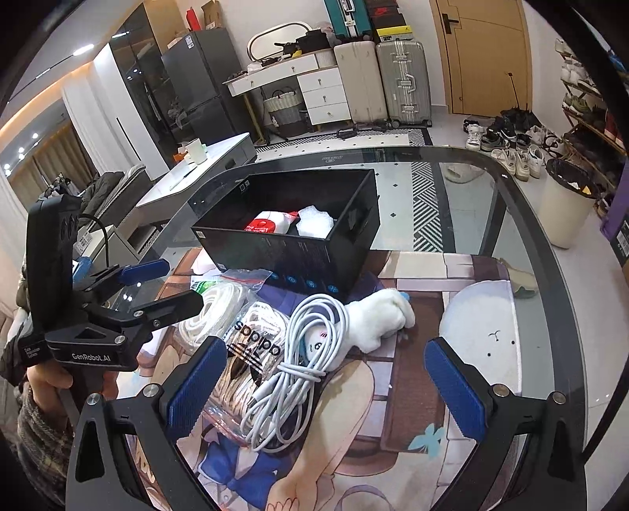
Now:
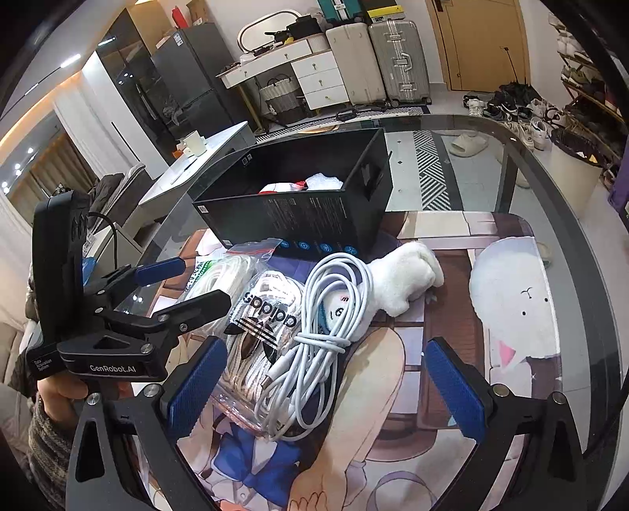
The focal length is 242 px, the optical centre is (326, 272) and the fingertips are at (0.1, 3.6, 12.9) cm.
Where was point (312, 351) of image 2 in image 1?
[292, 378]
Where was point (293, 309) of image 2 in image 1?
[278, 340]
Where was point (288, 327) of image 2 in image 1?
[273, 355]
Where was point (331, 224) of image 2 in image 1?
[317, 265]
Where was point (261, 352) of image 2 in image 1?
[248, 374]
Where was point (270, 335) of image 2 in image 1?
[257, 361]
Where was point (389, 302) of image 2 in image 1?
[362, 341]
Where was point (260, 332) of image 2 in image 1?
[248, 357]
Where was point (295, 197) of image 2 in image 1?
[285, 240]
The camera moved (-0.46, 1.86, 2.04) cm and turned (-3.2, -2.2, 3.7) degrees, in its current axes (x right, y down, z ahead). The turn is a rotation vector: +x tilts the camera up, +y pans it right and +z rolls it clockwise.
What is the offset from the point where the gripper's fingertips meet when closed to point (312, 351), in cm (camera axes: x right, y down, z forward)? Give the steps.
Match in image 1: (292, 378)
Lens distortion: too large to triangulate
Estimated depth ≈ 13.3 cm
Right of the camera ≈ -0.8 cm
Down from the camera ≈ 4.5 cm
From the fingertips = (right, down, depth) − fingertips = (-0.8, 4.5, 13.3) − (0.1, 3.6, 12.9) = (-0.9, 0.9, 0.4) cm
Between the fingers? yes
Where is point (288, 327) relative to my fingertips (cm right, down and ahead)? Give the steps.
Match in image 1: (273, 355)
Lens distortion: too large to triangulate
Estimated depth ≈ 15.7 cm
Right of the camera = (x − centre x) × depth / focal length = (288 − 326) × 15.7 / 242 = -2.5 cm
Down from the camera = (y − centre y) × depth / focal length = (327 − 272) × 15.7 / 242 = 3.6 cm
From the fingertips = (right, down, depth) − fingertips = (-2.5, 3.6, 15.7) − (0.1, 3.6, 12.9) = (-2.6, 0.0, 2.8) cm
Between the fingers? no
